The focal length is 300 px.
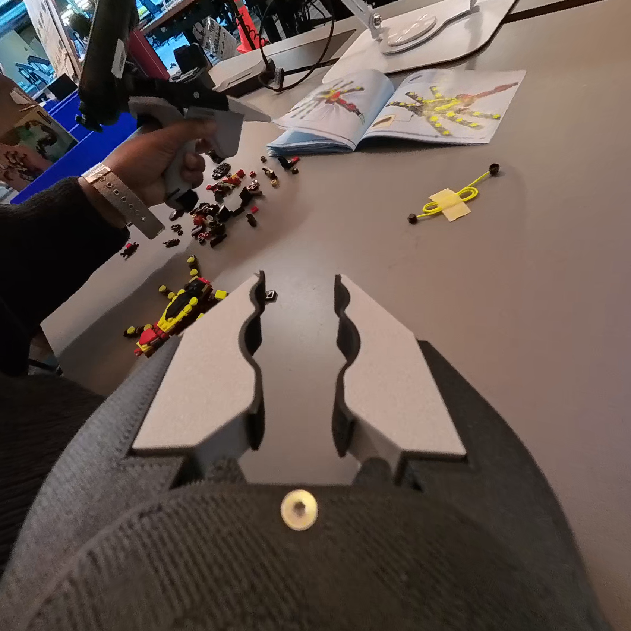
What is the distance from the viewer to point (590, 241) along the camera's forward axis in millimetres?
178

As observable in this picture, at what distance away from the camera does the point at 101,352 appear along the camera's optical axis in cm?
31.3

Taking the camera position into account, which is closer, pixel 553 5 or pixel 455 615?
pixel 455 615

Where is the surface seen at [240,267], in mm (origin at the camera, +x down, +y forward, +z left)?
(-49, 294, 75)

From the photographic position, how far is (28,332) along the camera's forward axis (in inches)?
12.05

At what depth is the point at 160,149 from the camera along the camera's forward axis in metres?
0.294

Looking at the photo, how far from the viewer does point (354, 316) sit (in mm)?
104

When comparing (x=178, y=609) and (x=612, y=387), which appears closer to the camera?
(x=178, y=609)

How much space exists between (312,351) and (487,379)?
105mm

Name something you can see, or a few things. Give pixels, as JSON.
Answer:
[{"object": "tiny dark loose brick", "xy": [271, 295]}]

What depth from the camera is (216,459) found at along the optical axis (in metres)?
0.066

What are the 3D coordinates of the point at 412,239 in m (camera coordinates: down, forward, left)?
(-0.059, 0.229, -0.072)

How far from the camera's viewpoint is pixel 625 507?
4.87 inches

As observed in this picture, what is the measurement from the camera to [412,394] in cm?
7.7

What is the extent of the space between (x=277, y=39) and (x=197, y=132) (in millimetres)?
2695

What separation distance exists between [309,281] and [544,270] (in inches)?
6.07

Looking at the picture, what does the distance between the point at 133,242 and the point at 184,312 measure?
249mm
